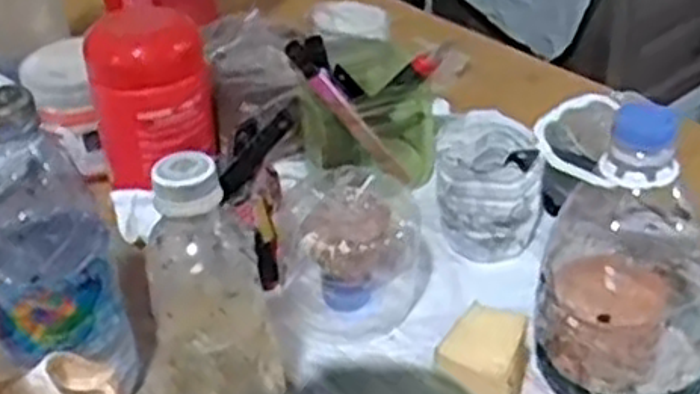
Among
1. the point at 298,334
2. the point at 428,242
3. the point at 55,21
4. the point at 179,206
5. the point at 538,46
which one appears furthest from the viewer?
the point at 538,46

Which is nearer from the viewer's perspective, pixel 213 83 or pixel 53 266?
pixel 53 266

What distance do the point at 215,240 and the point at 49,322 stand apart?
9.7 centimetres

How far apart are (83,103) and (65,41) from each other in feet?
0.221

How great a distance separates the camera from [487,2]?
4.573ft

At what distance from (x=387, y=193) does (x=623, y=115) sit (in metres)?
0.198

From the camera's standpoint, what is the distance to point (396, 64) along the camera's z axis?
0.754 meters

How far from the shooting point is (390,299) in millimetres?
614

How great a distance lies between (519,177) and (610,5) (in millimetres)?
795

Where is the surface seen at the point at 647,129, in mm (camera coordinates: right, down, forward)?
(145, -33, 460)

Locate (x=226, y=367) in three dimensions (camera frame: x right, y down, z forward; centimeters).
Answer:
(-6.1, 8.4, 47.4)

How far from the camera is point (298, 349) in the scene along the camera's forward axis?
0.596 metres

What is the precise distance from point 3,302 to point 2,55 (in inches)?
13.42

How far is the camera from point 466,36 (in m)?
0.891

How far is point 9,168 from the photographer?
464 millimetres

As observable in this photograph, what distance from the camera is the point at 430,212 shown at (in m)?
0.676

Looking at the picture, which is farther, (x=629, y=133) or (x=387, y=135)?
(x=387, y=135)

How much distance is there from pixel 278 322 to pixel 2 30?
338 mm

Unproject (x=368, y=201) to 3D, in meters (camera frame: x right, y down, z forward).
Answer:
(0.012, 0.003, 0.611)

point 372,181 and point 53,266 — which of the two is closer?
point 53,266

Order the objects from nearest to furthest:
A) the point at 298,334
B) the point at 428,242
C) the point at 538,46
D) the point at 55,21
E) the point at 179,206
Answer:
the point at 179,206 → the point at 298,334 → the point at 428,242 → the point at 55,21 → the point at 538,46

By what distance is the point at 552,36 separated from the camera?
53.87 inches

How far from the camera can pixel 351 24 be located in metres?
0.826
